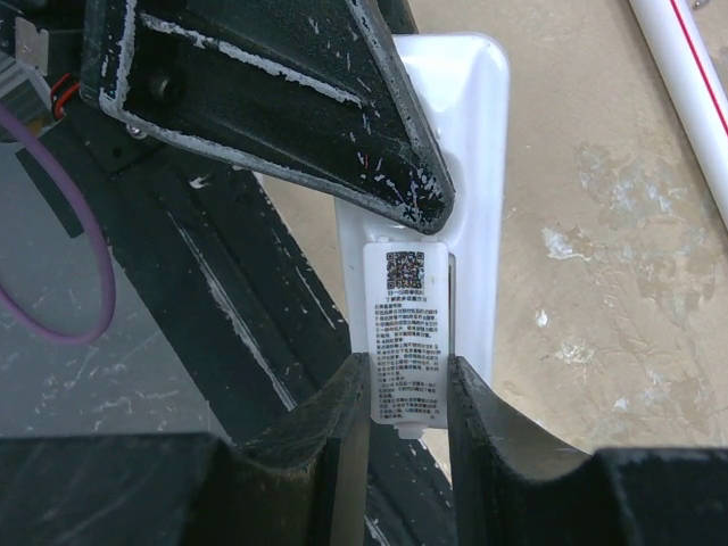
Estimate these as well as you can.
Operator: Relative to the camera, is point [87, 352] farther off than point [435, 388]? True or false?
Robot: true
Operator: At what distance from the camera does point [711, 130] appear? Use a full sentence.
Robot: From the viewpoint of this photo, point [711, 130] is 258 mm away.
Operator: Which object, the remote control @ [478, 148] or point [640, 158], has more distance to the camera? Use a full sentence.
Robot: Of the two, the remote control @ [478, 148] and point [640, 158], the farther is point [640, 158].
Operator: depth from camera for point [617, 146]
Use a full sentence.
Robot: Seen from the camera, point [617, 146] lies at a depth of 290 mm.
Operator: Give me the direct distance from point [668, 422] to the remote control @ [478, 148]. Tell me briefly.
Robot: Straight-line distance, point [668, 422] to the remote control @ [478, 148]: 271 mm.
